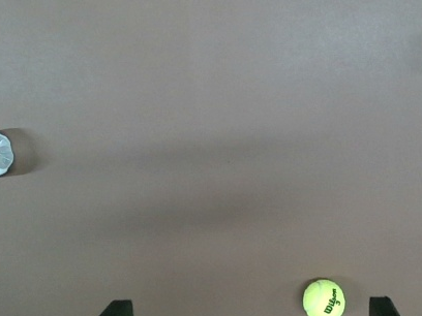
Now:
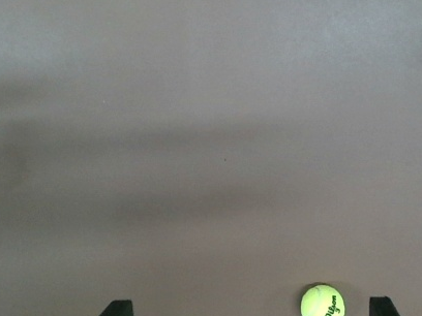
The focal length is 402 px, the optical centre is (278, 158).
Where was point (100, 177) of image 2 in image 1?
[111, 180]
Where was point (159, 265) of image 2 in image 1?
[168, 264]
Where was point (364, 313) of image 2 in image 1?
[364, 307]
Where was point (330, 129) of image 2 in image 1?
[326, 131]
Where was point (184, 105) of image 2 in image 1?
[189, 111]
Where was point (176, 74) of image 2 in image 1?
[181, 82]
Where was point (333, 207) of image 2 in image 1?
[331, 204]
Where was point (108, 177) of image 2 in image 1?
[118, 180]
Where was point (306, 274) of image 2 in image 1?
[307, 269]
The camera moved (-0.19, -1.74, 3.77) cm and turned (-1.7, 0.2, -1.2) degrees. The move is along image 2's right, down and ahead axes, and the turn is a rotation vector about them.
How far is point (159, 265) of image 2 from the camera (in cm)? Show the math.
Same point in image 1: (168, 264)
Lens distortion: small
Without the rotation = (168, 264) rotated by (1.7, -0.2, 1.2) degrees = (165, 249)
Shift in y = 249 - 265 = -16 px
Pixels from centre = 249 - 158 = 91 px
Depth = (focal length * move down - pixels from centre * move ahead) / shift = (402 * (-1.74) - 91 * 3.77) / (-16) = (-699.48 - 343.07) / (-16) = -1042.55 / (-16) = 65.2 cm
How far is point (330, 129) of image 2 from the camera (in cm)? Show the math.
Same point in image 1: (326, 131)
Lens distortion: small
Without the rotation = (326, 131) rotated by (1.7, -0.2, 1.2) degrees = (325, 120)
Shift in y = 120 - 129 = -9 px, too small to triangulate
Estimated depth: about 59.3 cm
